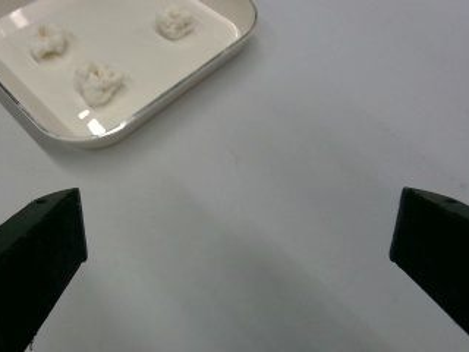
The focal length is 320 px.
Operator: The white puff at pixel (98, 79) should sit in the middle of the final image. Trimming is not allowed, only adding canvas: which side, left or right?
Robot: left
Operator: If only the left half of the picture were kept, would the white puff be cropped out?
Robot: no
